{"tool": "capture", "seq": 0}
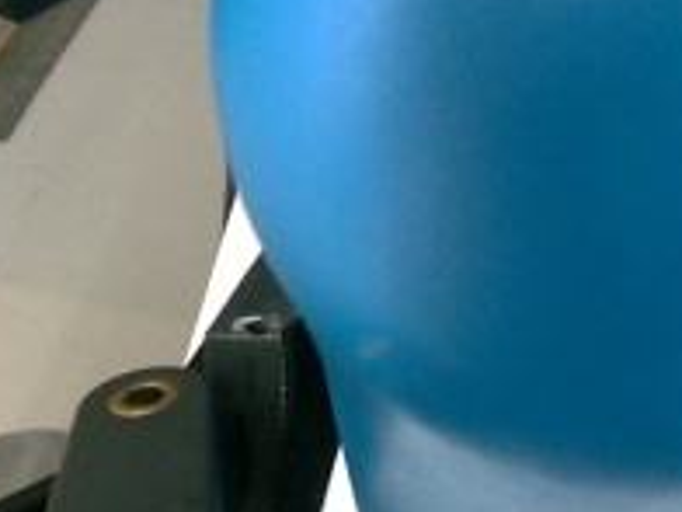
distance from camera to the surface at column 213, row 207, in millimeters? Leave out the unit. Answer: 1230
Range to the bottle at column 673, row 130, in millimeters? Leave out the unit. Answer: 40
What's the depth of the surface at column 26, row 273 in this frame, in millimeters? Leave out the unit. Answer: 1195
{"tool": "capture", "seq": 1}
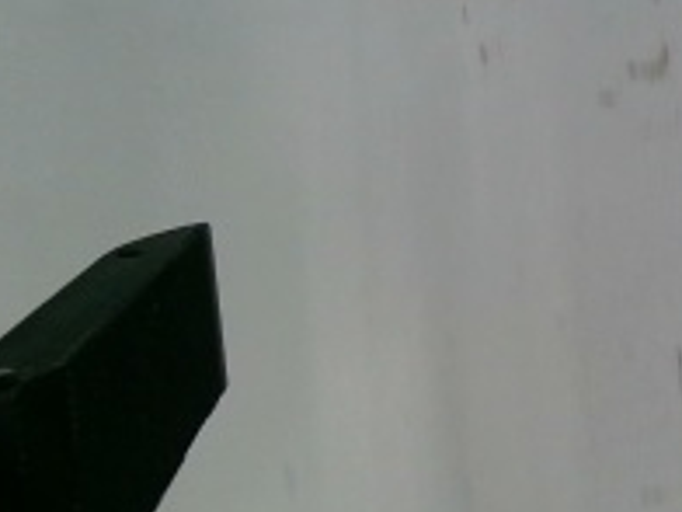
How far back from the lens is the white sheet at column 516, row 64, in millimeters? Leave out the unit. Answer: 228
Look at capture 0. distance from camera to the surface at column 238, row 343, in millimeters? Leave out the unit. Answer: 82
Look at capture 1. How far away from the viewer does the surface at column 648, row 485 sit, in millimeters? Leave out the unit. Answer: 229
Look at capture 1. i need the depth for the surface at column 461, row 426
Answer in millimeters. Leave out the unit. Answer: 232
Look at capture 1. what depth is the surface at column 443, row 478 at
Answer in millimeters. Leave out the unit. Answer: 233
